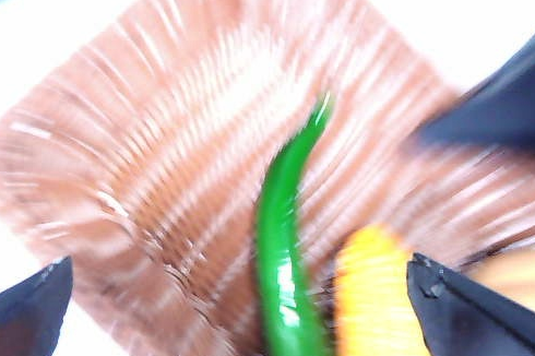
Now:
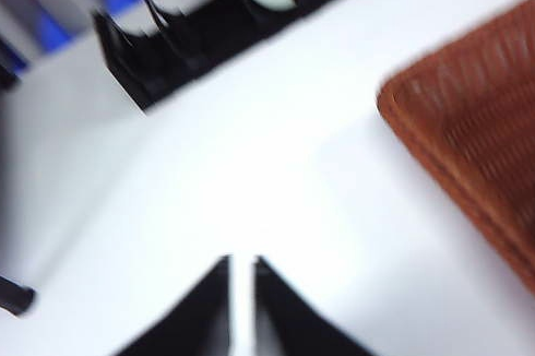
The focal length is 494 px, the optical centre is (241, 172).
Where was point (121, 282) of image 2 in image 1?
out of view
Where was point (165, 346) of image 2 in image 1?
on the gripper
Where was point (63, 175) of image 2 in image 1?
out of view
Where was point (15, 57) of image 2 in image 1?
out of view
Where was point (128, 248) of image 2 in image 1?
out of view
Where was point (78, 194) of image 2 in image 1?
out of view
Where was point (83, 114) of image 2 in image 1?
out of view
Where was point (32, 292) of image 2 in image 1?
out of view
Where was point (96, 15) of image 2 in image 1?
out of view
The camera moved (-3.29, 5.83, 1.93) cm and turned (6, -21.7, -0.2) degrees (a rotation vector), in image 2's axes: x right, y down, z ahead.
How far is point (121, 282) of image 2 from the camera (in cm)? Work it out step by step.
Same point in image 1: out of view, so can't triangulate
Estimated depth ≈ 45.2 cm
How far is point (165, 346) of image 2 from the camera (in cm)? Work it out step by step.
Same point in image 1: it moves with the camera, so can't triangulate
Estimated depth ≈ 8.3 cm
